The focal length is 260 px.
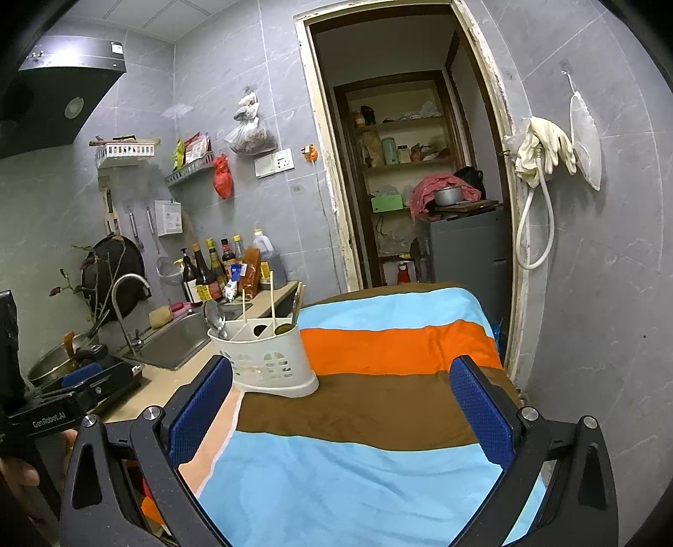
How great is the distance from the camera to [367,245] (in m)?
2.230

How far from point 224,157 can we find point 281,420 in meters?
1.068

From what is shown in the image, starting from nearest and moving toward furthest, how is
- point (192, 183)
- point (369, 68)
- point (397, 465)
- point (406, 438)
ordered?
point (397, 465), point (406, 438), point (192, 183), point (369, 68)

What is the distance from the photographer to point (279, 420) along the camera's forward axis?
0.362 metres

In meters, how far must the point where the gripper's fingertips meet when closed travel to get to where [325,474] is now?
0.229

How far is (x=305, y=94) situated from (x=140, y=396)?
3.791 ft

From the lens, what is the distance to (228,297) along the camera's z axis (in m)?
1.020

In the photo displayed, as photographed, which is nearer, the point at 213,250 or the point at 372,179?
the point at 213,250

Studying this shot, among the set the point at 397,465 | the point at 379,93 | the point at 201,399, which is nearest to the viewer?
the point at 201,399

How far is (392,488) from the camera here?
0.215 m

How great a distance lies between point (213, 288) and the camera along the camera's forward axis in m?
1.001

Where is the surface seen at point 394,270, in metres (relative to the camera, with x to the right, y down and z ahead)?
(0.507, -0.119, 2.289)

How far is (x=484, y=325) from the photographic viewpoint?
0.545 metres

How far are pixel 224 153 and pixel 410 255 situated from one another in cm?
152.0

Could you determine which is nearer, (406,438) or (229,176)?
(406,438)

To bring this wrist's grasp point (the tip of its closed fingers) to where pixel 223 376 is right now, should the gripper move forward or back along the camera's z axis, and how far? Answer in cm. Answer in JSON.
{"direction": "back", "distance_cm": 2.9}

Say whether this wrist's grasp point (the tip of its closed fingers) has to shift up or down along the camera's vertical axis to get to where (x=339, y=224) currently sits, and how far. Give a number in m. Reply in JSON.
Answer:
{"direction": "up", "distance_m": 0.270}

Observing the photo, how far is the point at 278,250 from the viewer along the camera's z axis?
109.0cm

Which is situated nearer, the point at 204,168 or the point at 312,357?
the point at 312,357

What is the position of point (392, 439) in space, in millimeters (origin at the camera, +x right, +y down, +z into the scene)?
(71, 202, 288)

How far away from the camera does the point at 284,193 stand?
99.8cm

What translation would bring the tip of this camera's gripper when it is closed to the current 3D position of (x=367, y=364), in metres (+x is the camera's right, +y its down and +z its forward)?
(0.055, 0.117, 0.347)

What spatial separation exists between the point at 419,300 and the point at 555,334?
69.0 centimetres

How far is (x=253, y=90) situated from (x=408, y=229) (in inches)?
65.66

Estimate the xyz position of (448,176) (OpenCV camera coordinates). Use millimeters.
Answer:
(820, -796, 1693)

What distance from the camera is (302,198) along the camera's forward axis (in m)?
0.990

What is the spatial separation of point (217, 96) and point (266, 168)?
503 millimetres
